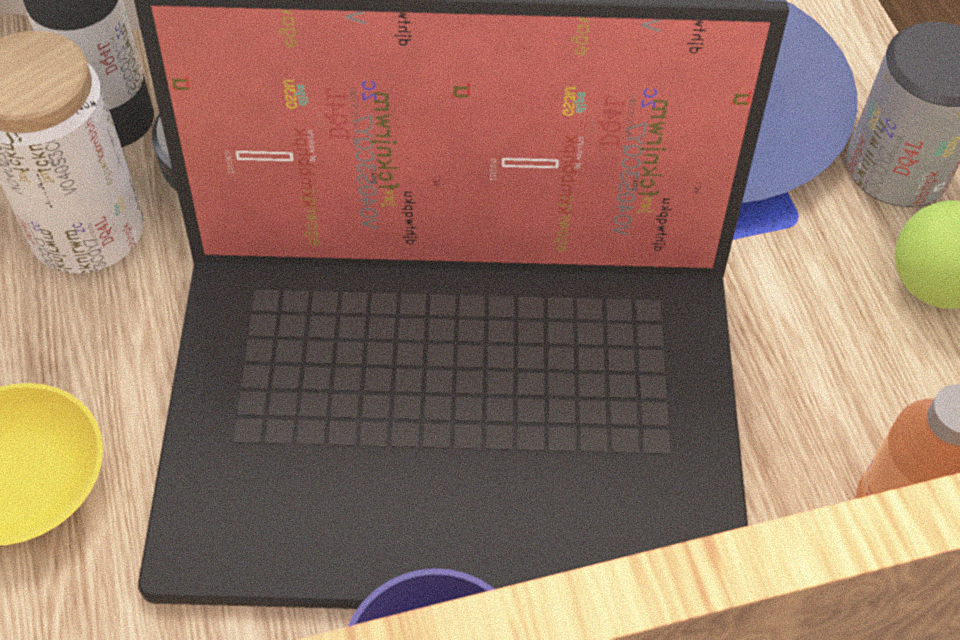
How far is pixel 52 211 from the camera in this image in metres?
0.792

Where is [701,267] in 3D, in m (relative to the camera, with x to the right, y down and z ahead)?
(0.145, -0.034, 0.841)

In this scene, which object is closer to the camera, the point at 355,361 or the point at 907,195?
the point at 355,361

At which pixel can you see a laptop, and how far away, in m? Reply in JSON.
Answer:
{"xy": [449, 287], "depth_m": 0.839}

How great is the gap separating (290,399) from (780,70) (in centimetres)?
44.6

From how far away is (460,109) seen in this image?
0.741m

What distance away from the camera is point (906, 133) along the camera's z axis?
837mm

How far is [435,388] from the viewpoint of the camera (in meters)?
0.796

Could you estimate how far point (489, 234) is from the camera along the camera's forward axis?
2.692ft

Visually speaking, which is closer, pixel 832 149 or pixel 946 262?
pixel 946 262

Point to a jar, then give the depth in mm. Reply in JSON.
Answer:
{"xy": [63, 156], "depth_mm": 757}

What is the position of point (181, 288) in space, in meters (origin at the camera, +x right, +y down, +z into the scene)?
(-0.197, -0.021, 0.850)

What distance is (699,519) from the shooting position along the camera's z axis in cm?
75.2

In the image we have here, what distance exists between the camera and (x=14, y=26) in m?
0.979

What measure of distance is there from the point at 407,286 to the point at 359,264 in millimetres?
36

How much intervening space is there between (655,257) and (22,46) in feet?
1.340

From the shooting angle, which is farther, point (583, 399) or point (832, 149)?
point (832, 149)

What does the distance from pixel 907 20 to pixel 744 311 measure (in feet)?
2.502

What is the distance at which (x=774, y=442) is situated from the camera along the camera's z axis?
2.605 ft
